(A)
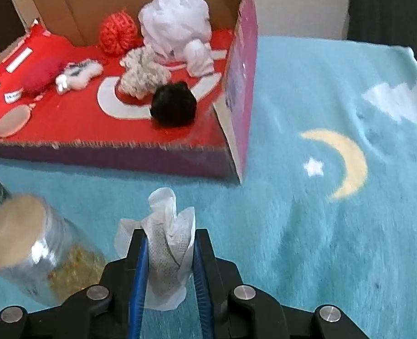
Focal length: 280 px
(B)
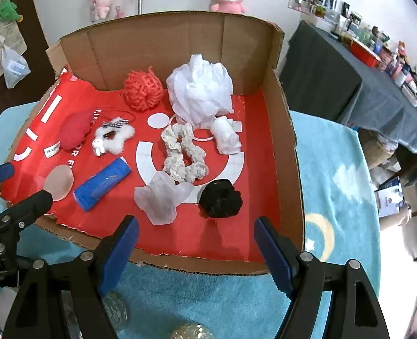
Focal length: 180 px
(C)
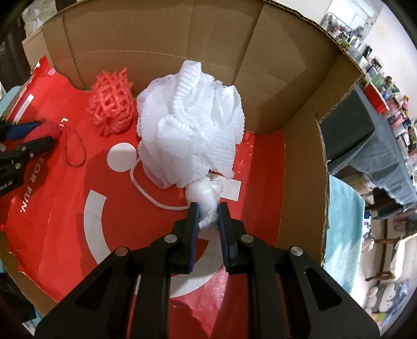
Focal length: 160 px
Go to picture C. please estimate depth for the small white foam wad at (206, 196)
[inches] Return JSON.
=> {"answer_in": 4.7}
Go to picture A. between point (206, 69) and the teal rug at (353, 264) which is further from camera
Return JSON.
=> {"answer": "point (206, 69)"}
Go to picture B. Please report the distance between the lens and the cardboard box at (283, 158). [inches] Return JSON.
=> {"answer_in": 6.9}
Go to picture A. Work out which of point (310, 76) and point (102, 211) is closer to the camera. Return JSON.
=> {"answer": "point (102, 211)"}
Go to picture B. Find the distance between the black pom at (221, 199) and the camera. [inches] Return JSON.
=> {"answer_in": 6.7}
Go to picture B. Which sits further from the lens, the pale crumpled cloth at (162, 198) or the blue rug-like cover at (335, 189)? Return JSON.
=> {"answer": "blue rug-like cover"}
